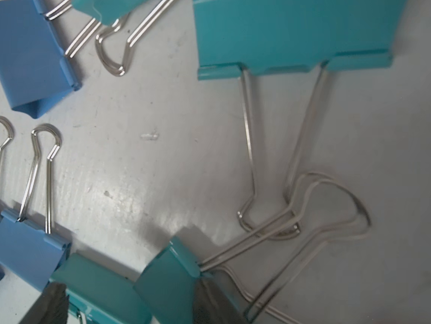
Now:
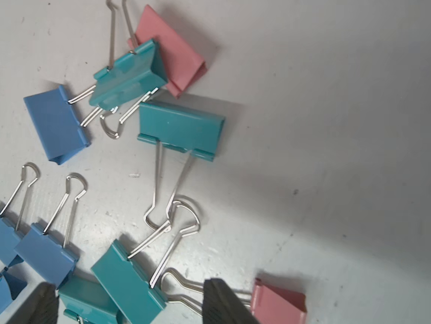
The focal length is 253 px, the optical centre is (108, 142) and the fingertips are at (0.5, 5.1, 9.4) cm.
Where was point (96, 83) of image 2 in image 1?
out of view
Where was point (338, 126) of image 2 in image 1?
out of view
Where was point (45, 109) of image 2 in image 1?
[6, 27]
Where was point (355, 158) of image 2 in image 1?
out of view
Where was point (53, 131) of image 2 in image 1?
[20, 64]
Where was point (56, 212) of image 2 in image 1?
[32, 186]
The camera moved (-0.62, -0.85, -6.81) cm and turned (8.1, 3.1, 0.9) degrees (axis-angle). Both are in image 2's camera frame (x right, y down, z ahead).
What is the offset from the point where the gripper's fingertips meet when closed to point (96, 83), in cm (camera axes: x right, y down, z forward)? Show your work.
Same point in image 1: out of view, so can't triangulate
Depth ≈ 17.0 cm
Right of the camera ≈ -0.8 cm
Down from the camera ≈ -3.7 cm
Offset = (right, down, depth) - fingertips = (-0.8, -3.7, 17.0) - (0.5, 5.1, 9.4) = (-1.3, -8.8, 7.6) cm
Would closing now pinch that exact spot? no
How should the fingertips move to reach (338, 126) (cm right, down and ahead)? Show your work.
Same point in image 1: out of view, so can't triangulate
Depth ≈ 12.5 cm
Right of the camera = (x - centre x) × depth / focal length = (338 - 108) × 12.5 / 253 = 11.4 cm
Down from the camera = (y - centre y) × depth / focal length = (126 - 142) × 12.5 / 253 = -0.8 cm
Offset = (right, down, depth) - fingertips = (11.4, -0.8, 12.5) - (0.5, 5.1, 9.4) = (10.9, -5.9, 3.1) cm
Would closing now pinch that exact spot? no
